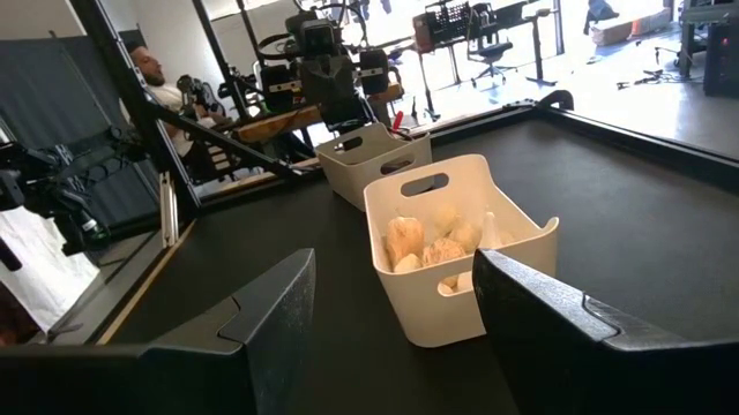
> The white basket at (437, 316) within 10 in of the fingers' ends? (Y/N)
Y
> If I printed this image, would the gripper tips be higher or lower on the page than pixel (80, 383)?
higher
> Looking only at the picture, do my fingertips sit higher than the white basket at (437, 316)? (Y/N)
Y
